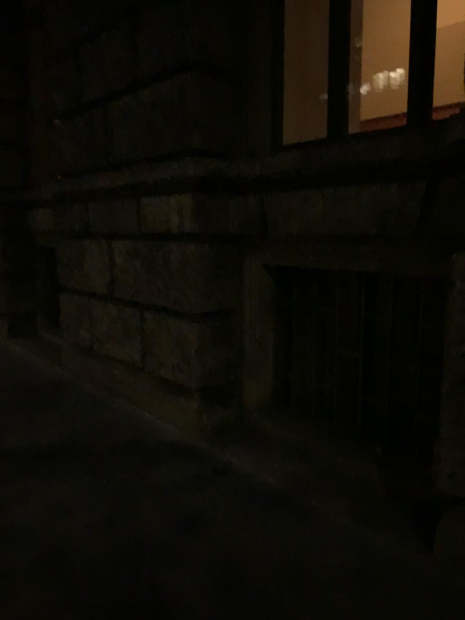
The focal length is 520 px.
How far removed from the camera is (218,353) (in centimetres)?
347

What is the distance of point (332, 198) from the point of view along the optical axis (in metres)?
2.78

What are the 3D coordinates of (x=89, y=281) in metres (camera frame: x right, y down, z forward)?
(-1.23, -0.19, 4.50)

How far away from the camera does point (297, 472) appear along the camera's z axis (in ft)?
9.40

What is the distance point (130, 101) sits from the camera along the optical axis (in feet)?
12.0

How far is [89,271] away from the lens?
4.48 m

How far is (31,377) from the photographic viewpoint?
4.84 m

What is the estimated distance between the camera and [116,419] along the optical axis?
3828 mm

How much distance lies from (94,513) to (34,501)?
374 mm

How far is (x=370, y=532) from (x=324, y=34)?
142 inches

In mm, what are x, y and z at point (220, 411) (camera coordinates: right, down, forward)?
(-75, 734, 3500)

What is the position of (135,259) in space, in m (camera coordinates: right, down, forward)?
(-0.71, -0.33, 3.83)

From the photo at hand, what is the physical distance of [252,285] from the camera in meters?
3.49

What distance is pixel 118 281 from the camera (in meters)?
4.07

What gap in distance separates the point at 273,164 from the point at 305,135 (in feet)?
4.04
